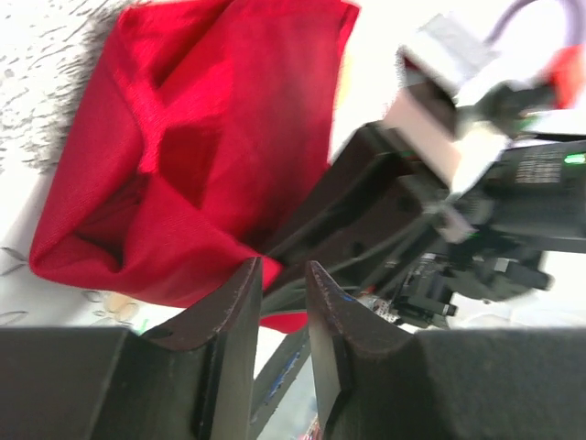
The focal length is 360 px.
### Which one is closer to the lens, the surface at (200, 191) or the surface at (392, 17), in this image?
The surface at (200, 191).

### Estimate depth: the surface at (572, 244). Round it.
23 cm.

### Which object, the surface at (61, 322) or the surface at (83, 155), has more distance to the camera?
The surface at (61, 322).

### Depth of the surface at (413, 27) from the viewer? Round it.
38 cm.

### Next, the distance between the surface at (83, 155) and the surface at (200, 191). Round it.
7 cm.

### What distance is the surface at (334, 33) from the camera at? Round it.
22 cm.

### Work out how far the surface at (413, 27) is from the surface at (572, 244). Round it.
27 cm.

